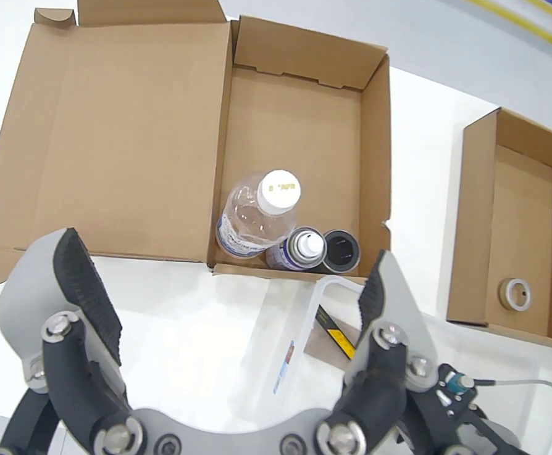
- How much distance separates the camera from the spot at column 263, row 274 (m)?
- Approximately 0.321 m.
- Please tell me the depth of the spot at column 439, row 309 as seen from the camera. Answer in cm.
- Close to 45.0 cm.
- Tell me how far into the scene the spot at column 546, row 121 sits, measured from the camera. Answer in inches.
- Somewhere near 72.6 in.
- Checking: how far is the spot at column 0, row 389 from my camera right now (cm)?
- About 28.3 cm from the camera.
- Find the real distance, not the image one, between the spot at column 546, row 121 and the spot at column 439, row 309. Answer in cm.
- My estimate is 208.7 cm.
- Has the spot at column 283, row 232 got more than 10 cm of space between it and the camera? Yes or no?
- yes
